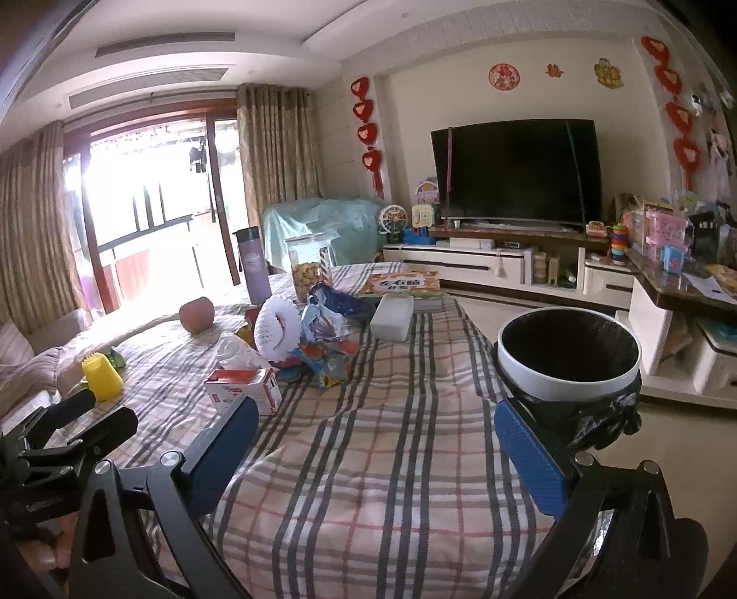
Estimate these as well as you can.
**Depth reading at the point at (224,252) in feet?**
8.1 feet.

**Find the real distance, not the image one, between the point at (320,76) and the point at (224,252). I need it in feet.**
7.0 feet.

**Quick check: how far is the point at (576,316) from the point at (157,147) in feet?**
13.5 feet.

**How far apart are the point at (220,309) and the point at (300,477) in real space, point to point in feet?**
2.1 feet.

